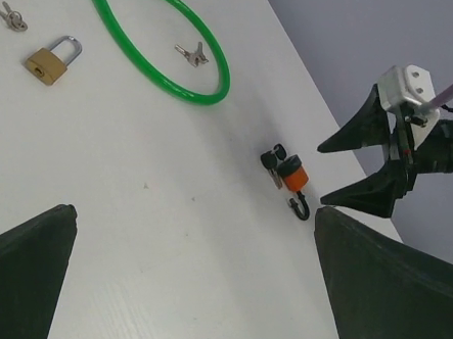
To center on the small brass padlock, the arm must translate left.
Only counting the approach direction, the small brass padlock is forward of the fingertip plane by 22 centimeters.
